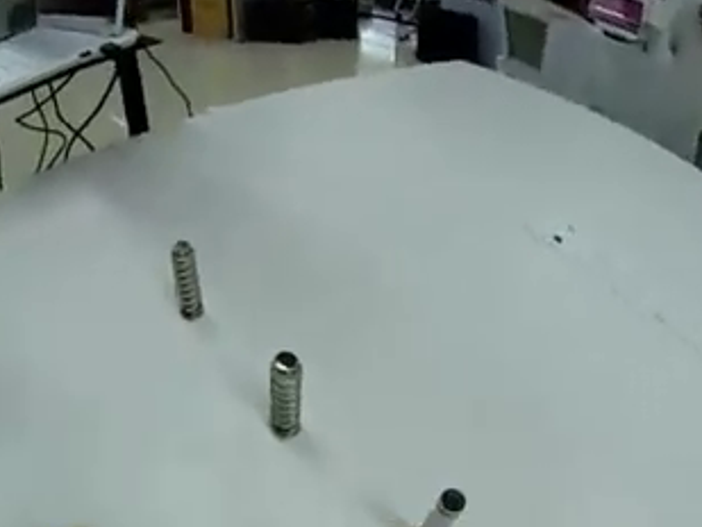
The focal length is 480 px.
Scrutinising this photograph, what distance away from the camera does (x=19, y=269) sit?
1.155ft

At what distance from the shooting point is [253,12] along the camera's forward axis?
4.47 m

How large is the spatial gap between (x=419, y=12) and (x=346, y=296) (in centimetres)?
475.4

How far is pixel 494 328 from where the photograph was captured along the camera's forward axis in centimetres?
34.3

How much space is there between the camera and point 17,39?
54.9 centimetres

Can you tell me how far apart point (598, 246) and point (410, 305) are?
0.820ft

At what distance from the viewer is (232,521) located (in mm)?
208

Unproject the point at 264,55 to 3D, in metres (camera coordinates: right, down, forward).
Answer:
(-0.685, -1.914, 4.072)

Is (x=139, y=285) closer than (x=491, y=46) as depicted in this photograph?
Yes

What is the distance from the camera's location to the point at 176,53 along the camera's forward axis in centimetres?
420.8

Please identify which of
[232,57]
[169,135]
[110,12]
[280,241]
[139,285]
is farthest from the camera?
[232,57]

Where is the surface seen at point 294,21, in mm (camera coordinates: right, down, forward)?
(-455, -2566, 4625)

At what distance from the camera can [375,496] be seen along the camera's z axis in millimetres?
230

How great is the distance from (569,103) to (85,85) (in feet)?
11.50

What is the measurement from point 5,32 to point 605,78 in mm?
5759

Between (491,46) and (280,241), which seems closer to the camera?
(280,241)

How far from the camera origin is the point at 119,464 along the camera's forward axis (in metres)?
0.22

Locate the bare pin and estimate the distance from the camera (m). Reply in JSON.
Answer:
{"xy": [444, 512], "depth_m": 0.172}
